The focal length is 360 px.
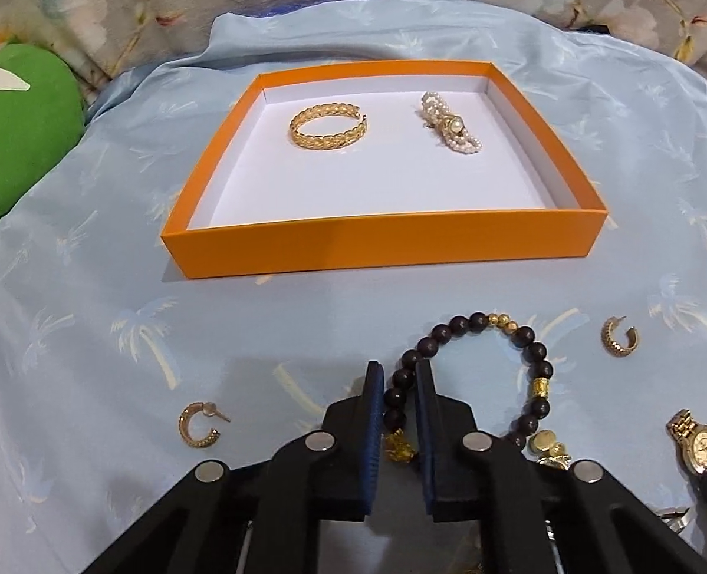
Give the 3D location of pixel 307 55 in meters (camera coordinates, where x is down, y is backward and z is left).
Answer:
(-0.234, -0.314, 0.054)

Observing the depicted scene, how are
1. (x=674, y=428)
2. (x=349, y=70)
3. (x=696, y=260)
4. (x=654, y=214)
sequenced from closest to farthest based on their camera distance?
1. (x=674, y=428)
2. (x=696, y=260)
3. (x=654, y=214)
4. (x=349, y=70)

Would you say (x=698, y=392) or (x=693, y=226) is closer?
(x=698, y=392)

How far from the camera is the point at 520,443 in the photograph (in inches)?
4.19

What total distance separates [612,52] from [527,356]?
0.449 meters

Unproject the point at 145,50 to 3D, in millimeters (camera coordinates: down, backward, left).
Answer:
(-310, -354, 293)

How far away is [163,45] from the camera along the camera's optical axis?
1.161 feet

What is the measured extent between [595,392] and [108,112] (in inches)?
20.96

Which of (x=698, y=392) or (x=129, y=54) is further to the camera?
(x=129, y=54)

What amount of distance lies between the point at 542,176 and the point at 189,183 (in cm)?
20.4

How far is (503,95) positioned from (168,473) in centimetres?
31.6

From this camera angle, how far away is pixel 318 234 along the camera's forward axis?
0.148m

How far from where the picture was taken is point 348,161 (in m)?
0.222

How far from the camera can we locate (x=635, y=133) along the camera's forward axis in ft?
0.734

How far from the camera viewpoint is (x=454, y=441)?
0.079 m

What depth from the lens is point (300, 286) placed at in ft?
0.533

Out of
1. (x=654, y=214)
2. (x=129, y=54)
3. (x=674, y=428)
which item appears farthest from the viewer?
(x=129, y=54)

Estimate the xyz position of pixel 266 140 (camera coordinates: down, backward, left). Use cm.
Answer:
(-10.8, -25.1, 6.7)

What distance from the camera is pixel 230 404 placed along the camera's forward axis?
0.129m

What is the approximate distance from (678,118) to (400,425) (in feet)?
1.322

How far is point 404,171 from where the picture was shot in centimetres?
21.1

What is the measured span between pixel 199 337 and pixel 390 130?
0.615 ft
